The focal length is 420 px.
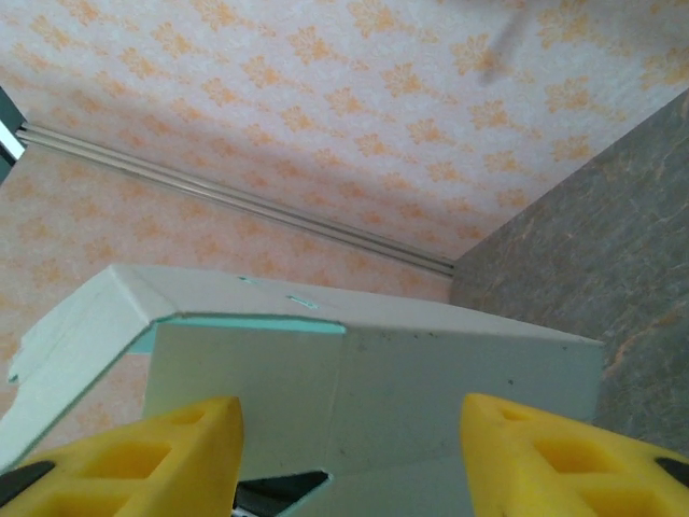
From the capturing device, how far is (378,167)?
712mm

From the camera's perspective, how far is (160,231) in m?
0.846

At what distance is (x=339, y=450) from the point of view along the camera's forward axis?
0.113 metres

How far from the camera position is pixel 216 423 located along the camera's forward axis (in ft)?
0.256

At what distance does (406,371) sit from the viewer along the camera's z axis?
12.3cm

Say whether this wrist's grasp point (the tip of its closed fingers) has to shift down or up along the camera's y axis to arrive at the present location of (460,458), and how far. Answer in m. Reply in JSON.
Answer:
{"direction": "down", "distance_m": 0.034}

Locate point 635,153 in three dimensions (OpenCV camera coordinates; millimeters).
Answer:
(340, -120, 494)

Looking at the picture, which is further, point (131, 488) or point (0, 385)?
point (0, 385)

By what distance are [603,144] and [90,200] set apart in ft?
2.933

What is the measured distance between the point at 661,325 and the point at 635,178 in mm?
183

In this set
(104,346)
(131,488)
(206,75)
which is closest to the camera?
(131,488)

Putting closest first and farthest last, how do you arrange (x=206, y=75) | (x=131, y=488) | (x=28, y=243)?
(x=131, y=488), (x=206, y=75), (x=28, y=243)

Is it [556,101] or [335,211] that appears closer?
[556,101]

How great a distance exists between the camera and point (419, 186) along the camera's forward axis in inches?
28.78

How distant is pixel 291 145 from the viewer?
2.351 feet

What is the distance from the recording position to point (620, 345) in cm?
43.0

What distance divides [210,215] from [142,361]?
0.312 metres

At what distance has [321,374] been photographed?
0.108 meters

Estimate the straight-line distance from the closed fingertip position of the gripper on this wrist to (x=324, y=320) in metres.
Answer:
0.025

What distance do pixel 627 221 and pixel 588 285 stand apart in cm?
8.6

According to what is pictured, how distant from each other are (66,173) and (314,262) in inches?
20.82

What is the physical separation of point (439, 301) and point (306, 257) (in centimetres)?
31.2

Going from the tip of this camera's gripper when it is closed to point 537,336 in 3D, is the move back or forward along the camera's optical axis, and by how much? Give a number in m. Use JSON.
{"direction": "forward", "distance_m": 0.069}

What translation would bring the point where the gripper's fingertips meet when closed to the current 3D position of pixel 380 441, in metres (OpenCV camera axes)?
(0.009, 0.019, 0.028)

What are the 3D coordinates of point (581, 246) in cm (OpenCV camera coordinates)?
(30.0, -1.1, 53.8)

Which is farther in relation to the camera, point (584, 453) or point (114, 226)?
point (114, 226)

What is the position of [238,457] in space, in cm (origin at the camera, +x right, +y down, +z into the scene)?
(-2.4, 4.4, 9.1)
